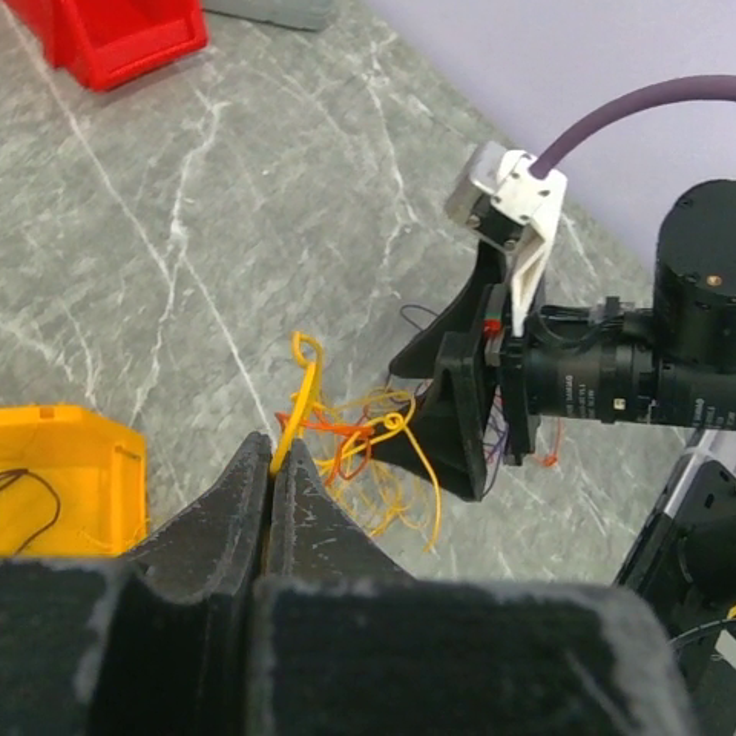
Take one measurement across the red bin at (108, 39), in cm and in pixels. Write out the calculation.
Real size ≈ 12.9 cm
Edges: (43, 45), (204, 45)
Size in the image = 204 - 43 = 161 px
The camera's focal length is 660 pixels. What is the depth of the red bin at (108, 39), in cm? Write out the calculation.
Distance from the camera = focal length × real size / size in the image = 660 × 12.9 / 161 = 52.9 cm
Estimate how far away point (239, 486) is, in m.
0.109
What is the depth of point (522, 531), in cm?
50.6
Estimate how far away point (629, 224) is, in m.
0.701
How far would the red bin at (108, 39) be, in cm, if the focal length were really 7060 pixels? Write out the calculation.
Distance from the camera = focal length × real size / size in the image = 7060 × 12.9 / 161 = 565.7 cm
